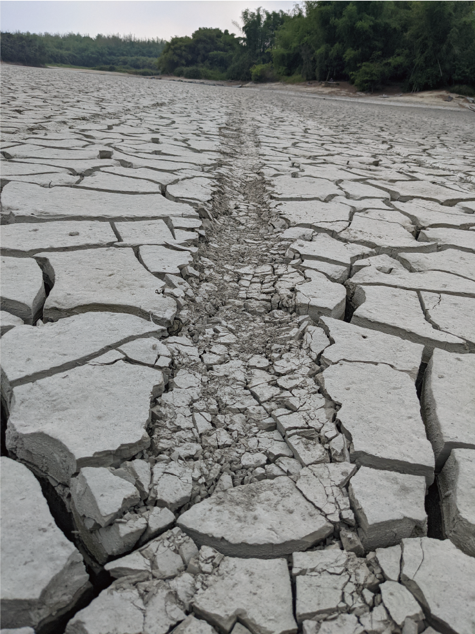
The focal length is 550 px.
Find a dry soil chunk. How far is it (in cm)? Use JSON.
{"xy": [82, 418], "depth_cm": 102.6}
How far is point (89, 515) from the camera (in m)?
0.997
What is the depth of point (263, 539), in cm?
99.4
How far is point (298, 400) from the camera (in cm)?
105.2
